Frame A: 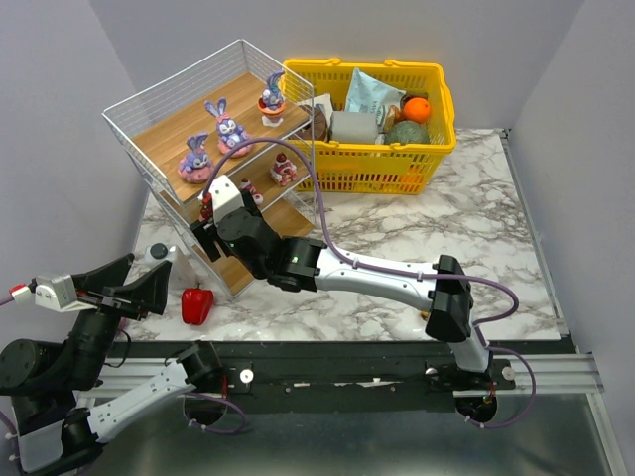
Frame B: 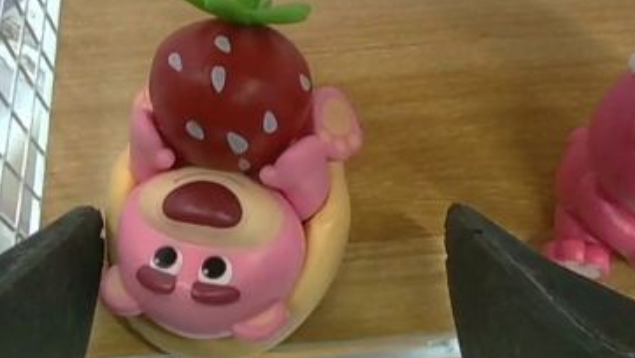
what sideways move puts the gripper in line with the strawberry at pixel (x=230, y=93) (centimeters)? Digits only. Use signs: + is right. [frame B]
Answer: -0.6
